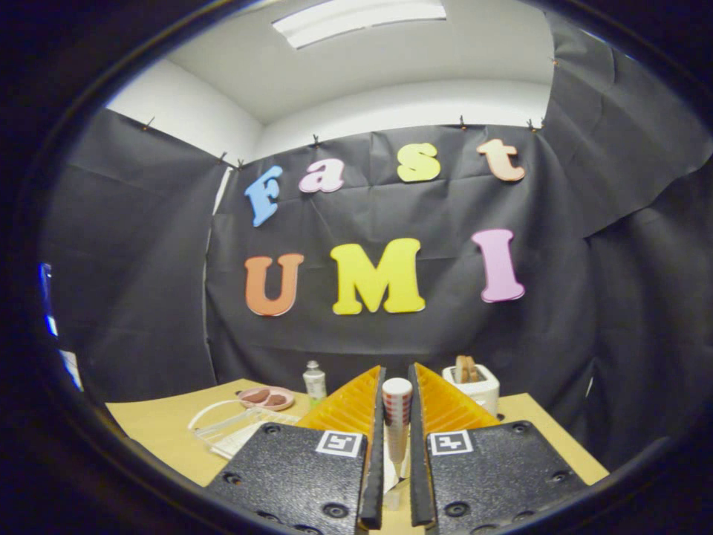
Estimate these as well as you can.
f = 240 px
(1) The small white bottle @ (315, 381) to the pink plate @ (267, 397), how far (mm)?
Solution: approximately 268 mm
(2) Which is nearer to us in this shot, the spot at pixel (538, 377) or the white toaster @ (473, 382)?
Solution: the white toaster @ (473, 382)
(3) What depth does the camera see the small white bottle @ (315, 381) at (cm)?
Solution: approximately 58.1 cm
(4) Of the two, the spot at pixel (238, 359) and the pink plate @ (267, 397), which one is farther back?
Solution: the spot at pixel (238, 359)
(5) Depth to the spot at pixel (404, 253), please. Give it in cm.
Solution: approximately 86.7 cm
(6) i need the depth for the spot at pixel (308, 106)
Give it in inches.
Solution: approximately 63.8 in
